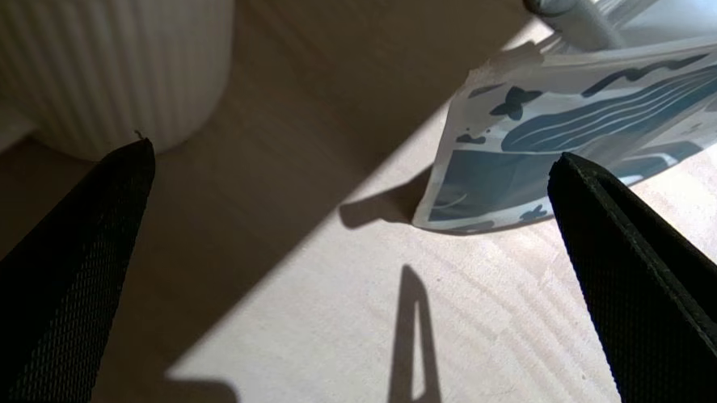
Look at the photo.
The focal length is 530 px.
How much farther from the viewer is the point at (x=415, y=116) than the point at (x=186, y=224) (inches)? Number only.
1.6

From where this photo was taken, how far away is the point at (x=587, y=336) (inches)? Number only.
8.3

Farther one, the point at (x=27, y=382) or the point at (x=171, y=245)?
point at (x=171, y=245)

